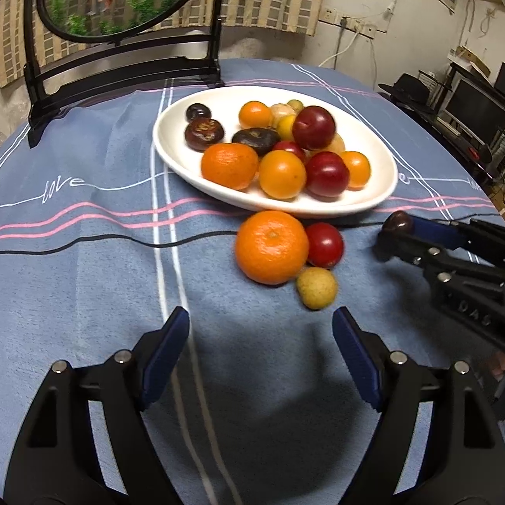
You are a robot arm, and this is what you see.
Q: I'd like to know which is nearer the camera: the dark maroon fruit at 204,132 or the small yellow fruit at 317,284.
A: small yellow fruit
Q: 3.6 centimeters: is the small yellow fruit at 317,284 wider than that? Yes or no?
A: no
